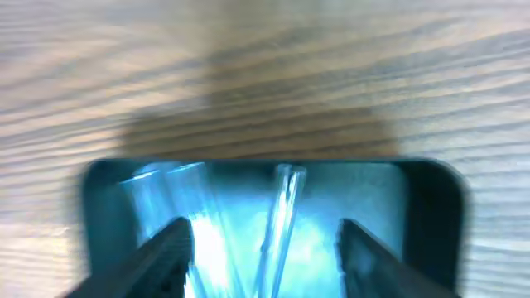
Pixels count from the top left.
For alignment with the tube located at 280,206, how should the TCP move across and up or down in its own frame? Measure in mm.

9 mm right and 34 mm down.

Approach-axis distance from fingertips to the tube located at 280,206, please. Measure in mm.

58 mm forward.

